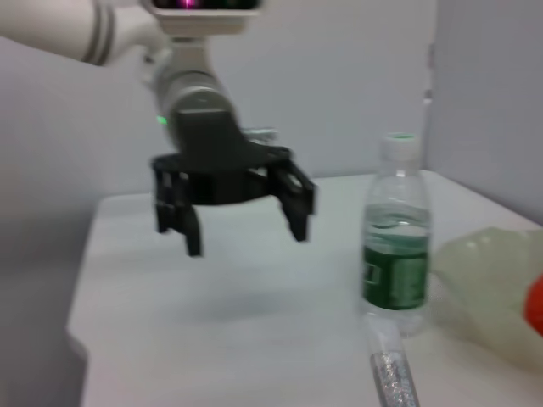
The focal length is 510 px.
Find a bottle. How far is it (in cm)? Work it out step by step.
Pixel: (396, 214)
Edge pixels: (363, 233), (430, 236)
Size in the image = sqrt((430 - 363)**2 + (236 - 233)**2) = 67 px
Physical size ~ 5.6 cm
Depth = focal length * physical size / size in the image = 510 * 5.6 / 67 = 42.6 cm
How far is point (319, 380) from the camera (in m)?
0.41
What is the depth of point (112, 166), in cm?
83.3
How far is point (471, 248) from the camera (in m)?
0.53
